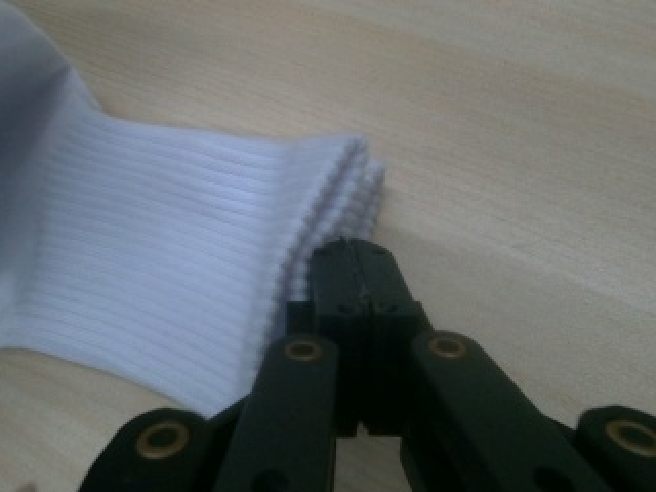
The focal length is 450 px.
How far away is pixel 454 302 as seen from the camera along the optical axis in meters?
0.118

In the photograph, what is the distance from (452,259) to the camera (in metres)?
0.120

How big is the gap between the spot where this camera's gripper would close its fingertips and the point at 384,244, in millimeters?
18

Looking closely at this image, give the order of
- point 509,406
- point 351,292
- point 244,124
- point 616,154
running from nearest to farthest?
point 509,406 < point 351,292 < point 616,154 < point 244,124

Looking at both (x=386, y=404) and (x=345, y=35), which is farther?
(x=345, y=35)

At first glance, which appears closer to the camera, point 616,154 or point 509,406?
point 509,406

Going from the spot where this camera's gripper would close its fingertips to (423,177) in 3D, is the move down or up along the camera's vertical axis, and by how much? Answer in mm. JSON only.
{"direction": "up", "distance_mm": 26}

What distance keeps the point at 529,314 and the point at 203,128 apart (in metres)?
0.110

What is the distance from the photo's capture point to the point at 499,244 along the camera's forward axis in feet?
0.390

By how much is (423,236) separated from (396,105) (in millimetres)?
40

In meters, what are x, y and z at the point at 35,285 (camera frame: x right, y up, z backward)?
(-0.084, -0.012, -0.123)

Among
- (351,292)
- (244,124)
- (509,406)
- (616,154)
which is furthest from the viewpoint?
(244,124)

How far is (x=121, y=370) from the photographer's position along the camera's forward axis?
0.418ft

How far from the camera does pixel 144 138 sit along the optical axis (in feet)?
0.400

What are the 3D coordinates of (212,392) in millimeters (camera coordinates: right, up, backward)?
(-27, -34, -101)

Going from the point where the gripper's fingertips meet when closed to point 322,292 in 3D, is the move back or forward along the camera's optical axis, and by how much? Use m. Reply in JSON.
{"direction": "back", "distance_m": 0.035}

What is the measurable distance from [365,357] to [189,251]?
0.057m

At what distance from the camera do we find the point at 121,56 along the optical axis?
0.154 m

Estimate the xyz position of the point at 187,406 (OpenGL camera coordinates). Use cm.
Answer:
(-3.5, -4.0, -10.8)

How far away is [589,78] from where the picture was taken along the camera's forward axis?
124 mm

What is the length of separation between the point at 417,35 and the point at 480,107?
1.20 inches

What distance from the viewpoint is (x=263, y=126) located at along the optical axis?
138 mm

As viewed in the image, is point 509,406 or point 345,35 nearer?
point 509,406

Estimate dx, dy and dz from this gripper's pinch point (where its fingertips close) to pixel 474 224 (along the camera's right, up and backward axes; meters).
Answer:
(0.036, 0.012, -0.008)

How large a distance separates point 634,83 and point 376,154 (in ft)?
0.230

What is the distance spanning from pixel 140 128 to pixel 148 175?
0.052 feet

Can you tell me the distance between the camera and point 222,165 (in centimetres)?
11.2
